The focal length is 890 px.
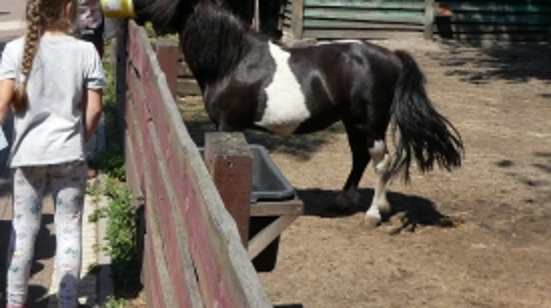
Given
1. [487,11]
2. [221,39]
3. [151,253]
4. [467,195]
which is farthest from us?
[487,11]

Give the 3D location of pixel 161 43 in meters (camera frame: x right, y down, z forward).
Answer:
(-0.67, -0.65, 5.18)

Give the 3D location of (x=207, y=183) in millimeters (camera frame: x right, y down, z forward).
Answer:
(-177, 74, 2301)

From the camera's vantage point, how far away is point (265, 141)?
8.66 m

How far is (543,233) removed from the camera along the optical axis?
636 centimetres

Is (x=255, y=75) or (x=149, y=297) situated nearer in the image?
(x=149, y=297)

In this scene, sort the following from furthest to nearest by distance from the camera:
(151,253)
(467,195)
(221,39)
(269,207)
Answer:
(467,195) → (221,39) → (151,253) → (269,207)

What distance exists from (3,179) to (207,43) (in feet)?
6.41

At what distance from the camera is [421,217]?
6656mm

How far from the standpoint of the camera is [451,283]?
5490mm

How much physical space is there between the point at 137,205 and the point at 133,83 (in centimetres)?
111

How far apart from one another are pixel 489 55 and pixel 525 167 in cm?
722

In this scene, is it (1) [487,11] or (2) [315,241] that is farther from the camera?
(1) [487,11]

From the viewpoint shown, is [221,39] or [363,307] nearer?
[363,307]

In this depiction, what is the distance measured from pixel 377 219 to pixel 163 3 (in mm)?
2141

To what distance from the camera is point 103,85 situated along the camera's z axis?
4.07 m

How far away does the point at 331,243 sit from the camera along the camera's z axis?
20.0 feet

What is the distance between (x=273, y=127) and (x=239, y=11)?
982cm

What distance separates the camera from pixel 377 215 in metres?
6.45

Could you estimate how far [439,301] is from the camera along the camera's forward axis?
17.2 ft

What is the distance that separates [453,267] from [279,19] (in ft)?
36.7

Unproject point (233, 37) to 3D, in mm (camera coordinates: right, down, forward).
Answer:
(-289, -799, 6062)

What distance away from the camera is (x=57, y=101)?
3.95m
